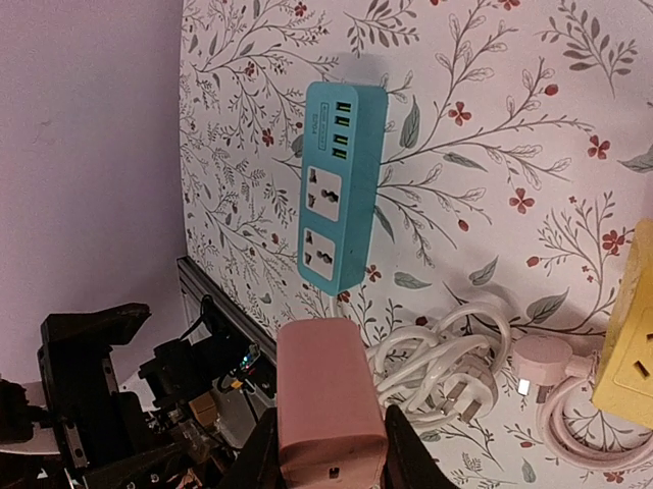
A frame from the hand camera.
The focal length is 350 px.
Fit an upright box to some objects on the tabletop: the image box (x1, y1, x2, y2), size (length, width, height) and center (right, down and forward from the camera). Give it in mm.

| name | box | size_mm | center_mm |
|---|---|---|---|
| blue power strip | [298, 83, 388, 295] | [152, 50, 31] | [11, -40, 253] |

